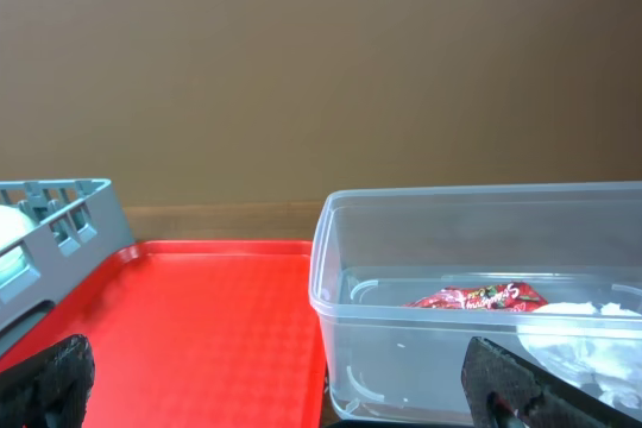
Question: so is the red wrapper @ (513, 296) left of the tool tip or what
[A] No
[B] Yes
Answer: A

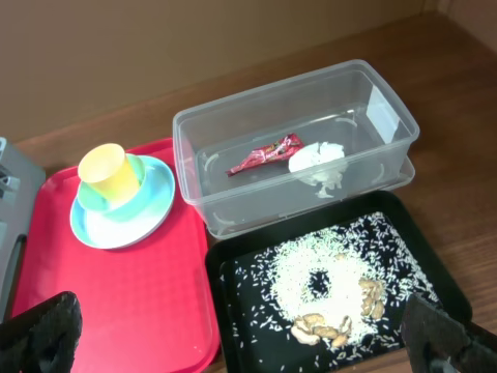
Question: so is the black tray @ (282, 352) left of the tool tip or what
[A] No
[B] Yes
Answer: A

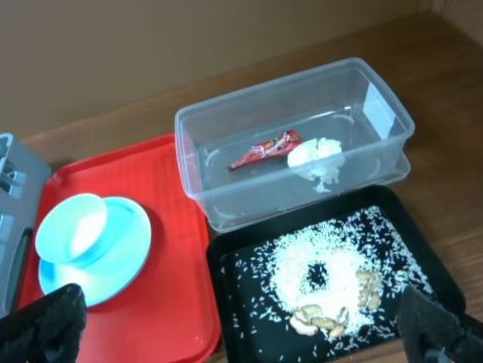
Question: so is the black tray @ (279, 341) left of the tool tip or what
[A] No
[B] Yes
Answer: A

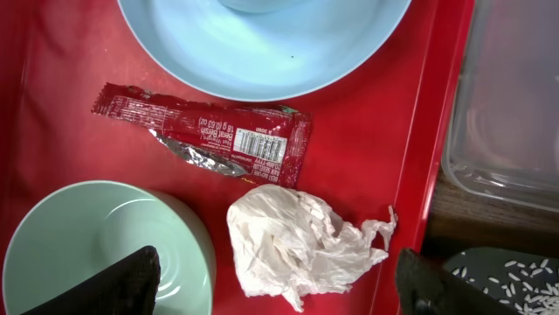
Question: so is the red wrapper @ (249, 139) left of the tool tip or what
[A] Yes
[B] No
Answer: A

